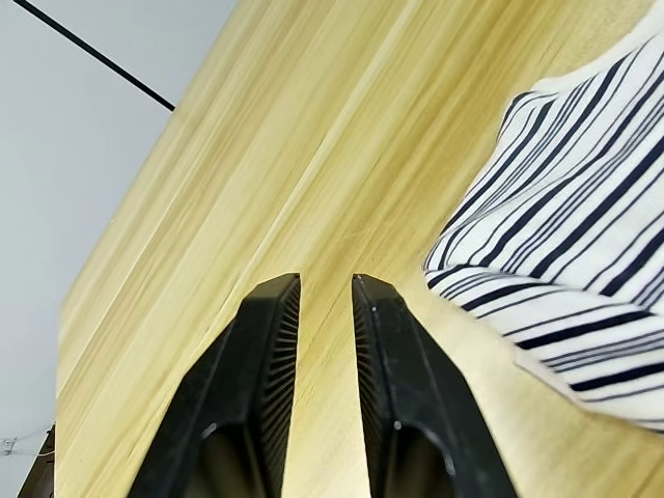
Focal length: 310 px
<question>I'd like the distance from the camera to the spot at [200, 304]. Answer in inches.</question>
<answer>13.0 inches</answer>
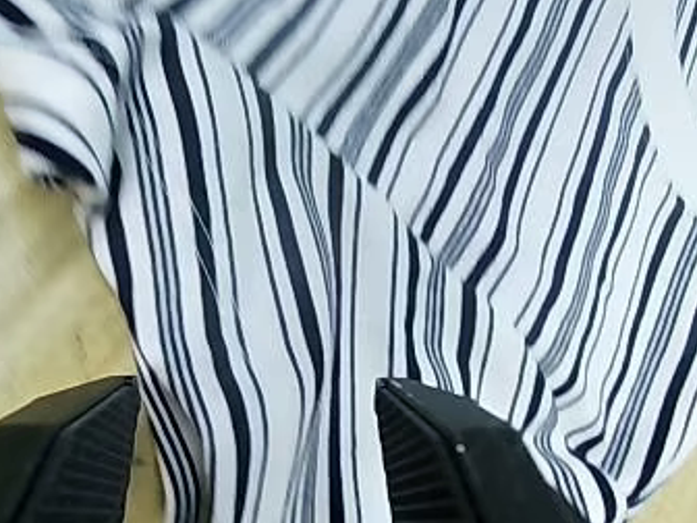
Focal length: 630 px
<question>I'd like the distance from the camera to the spot at [330, 11]. Answer in inches.</question>
<answer>6.4 inches</answer>
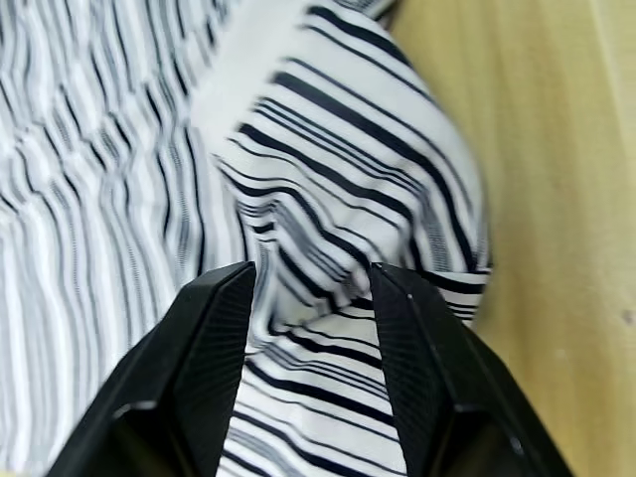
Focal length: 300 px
<question>I'd like the distance from the camera to the spot at [579, 367]. Answer in inches.</question>
<answer>4.0 inches</answer>
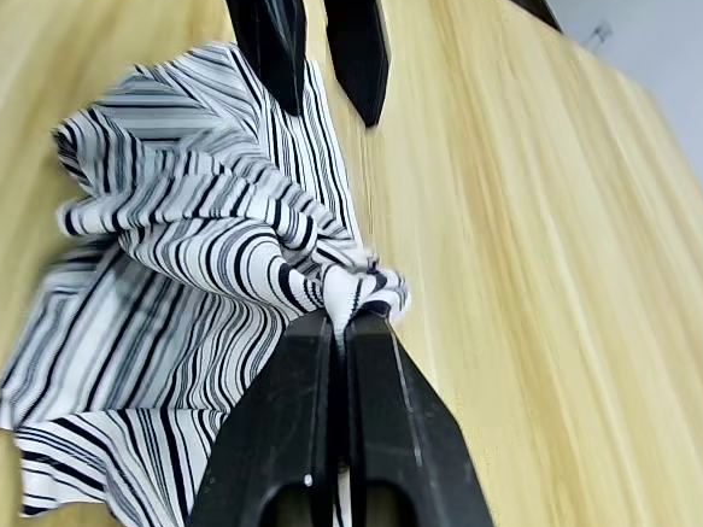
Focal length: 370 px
<question>I'd like the distance from the camera to the spot at [189, 101]. Answer in inches.</question>
<answer>10.7 inches</answer>
